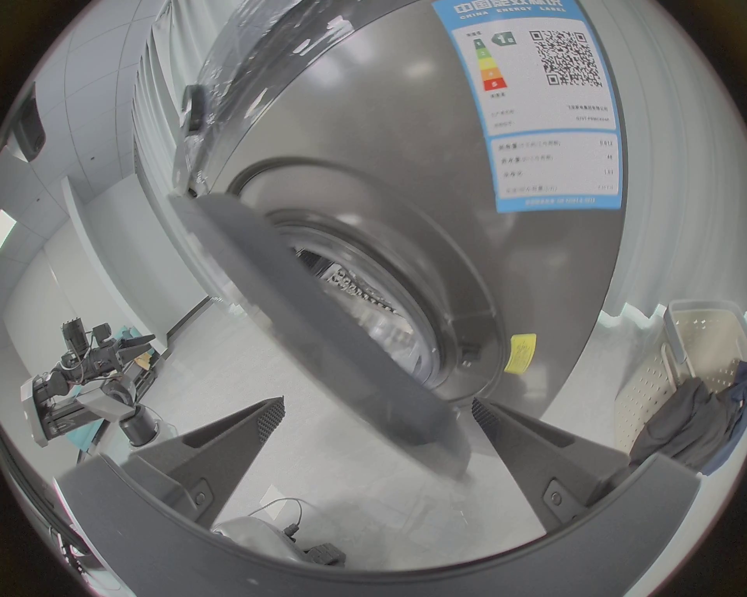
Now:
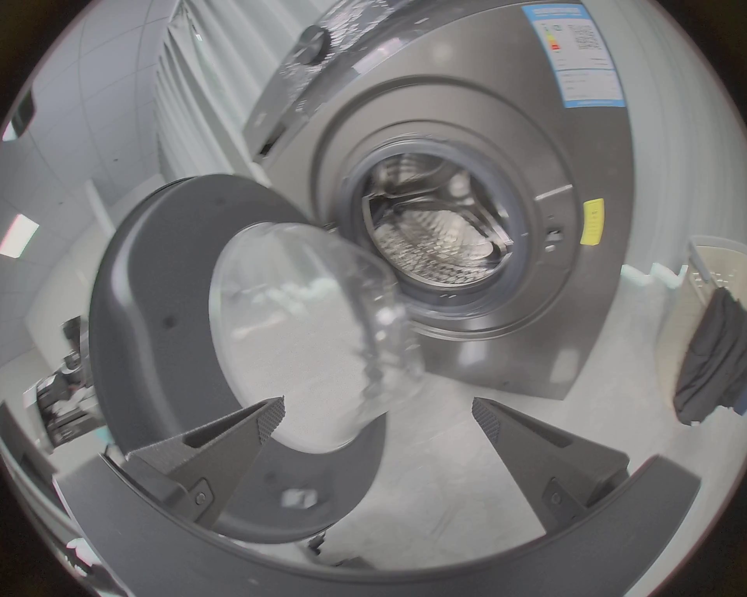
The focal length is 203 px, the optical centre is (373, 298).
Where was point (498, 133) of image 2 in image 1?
[395, 235]
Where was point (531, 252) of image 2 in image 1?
[445, 363]
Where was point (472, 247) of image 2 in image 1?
hidden
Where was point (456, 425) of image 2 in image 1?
[396, 472]
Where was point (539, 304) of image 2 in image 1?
[460, 401]
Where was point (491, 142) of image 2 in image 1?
[387, 246]
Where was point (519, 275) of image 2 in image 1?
[434, 377]
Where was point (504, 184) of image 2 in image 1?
[406, 297]
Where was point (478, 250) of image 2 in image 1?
hidden
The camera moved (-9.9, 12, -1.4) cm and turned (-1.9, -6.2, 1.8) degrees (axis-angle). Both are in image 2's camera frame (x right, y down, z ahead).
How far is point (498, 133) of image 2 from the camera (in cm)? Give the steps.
Same point in image 1: (395, 235)
Lens distortion: too large to triangulate
Depth by eye ≈ 15.1 cm
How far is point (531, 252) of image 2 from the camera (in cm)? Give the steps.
Same point in image 1: (445, 363)
Lens distortion: too large to triangulate
Depth by eye ≈ 21.6 cm
